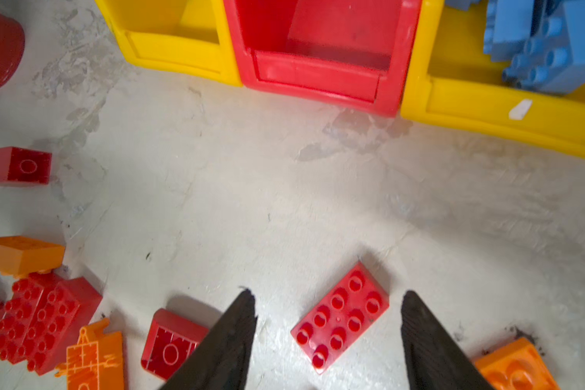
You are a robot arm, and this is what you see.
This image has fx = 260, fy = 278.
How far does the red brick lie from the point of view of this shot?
In this image, the depth of the red brick is roughly 178 millimetres.
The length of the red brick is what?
From one end to the other, the red brick is roughly 68 millimetres.
